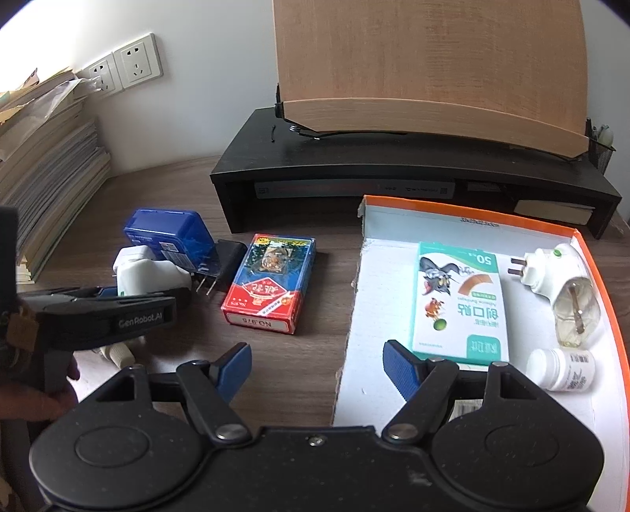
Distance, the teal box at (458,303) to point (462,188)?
20 centimetres
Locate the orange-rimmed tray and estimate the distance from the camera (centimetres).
(463,227), 24 centimetres
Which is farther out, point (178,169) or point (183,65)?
Point (178,169)
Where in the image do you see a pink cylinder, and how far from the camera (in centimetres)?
No pink cylinder visible
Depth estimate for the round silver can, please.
No round silver can visible
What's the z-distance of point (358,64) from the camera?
24 centimetres
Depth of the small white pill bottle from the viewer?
14 centimetres
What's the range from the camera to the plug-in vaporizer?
19 centimetres
